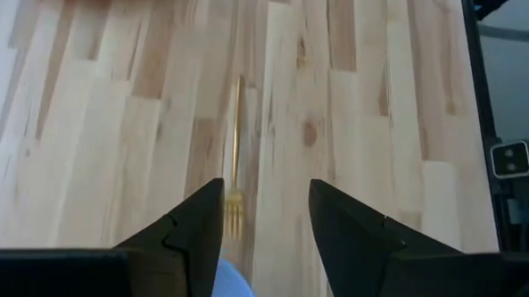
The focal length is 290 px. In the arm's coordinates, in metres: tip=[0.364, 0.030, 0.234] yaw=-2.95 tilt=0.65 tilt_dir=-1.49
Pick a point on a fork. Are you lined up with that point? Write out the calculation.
Fork: pixel (236, 150)
Where the gripper would land, going straight down: (237, 220)
Error right in the image: about -0.002 m
Error up in the image: about 0.086 m
Image right, in the arm's axes = (cos(yaw), sin(yaw)) = (cos(-2.95), sin(-2.95)) = (-0.982, -0.190)
Image up, in the arm's axes = (-sin(yaw), cos(yaw)) = (0.190, -0.982)
Move = error right * image right + error up * image up = -0.002 * (-0.982, -0.190) + 0.086 * (0.190, -0.982) = (0.018, -0.084) m
New position = tip + move = (0.364, 0.030) + (0.018, -0.084) = (0.382, -0.054) m
Distance to move = sqrt(0.018^2 + (-0.084)^2) = 0.086 m
Lined up (within 0.02 m)? 0.086 >= 0.02, so no
